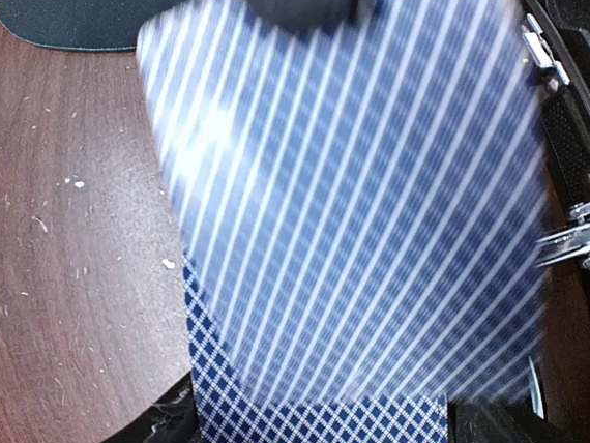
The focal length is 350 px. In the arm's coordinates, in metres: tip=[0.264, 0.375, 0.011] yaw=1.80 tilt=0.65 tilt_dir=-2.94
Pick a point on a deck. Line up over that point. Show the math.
Deck: pixel (315, 426)
Going straight down, the gripper lands at: (335, 387)
Offset right in the image ~ -0.005 m
Offset up in the image ~ -0.006 m
Image right, in the arm's axes = (cos(yaw), sin(yaw)) = (cos(1.80), sin(1.80)) = (-0.227, 0.974)
Image up, in the arm's axes = (-sin(yaw), cos(yaw)) = (-0.974, -0.227)
Move = offset right * image right + offset up * image up = -0.005 * (-0.227, 0.974) + (-0.006) * (-0.974, -0.227) = (0.007, -0.004) m
New position = tip + move = (0.264, 0.375) + (0.007, -0.004) = (0.271, 0.371) m
Distance to move = sqrt(0.007**2 + (-0.004)**2) = 0.008 m
Already lined up (within 0.02 m)? 0.008 < 0.02, so yes
